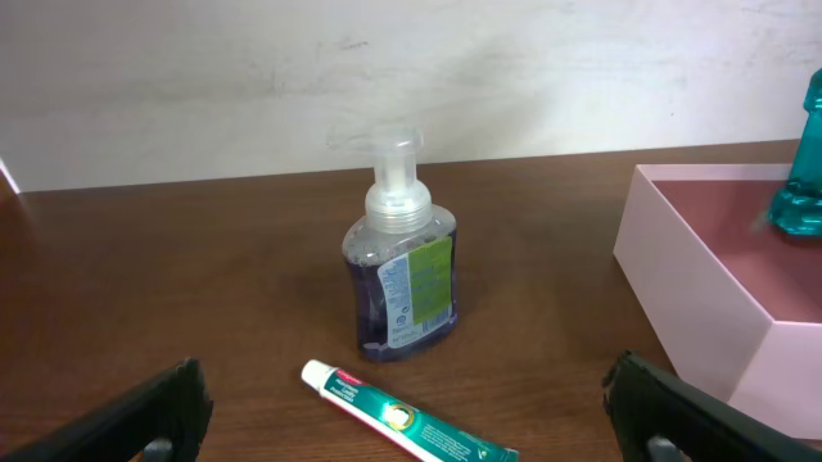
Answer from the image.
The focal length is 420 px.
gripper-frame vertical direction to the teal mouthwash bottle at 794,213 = down
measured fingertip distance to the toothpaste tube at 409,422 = 6.7 inches
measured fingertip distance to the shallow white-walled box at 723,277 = 8.4 inches
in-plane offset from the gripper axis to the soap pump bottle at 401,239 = 0.2 inches left, then 1.7 inches down
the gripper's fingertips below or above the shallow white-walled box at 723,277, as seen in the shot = below
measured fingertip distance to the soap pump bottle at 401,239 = 6.4 inches
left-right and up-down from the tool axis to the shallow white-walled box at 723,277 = 6.7 inches right, then 1.9 inches down
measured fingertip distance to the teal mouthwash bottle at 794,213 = 13.9 inches
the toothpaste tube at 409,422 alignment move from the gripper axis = 0.1 inches left, then 5.4 inches down
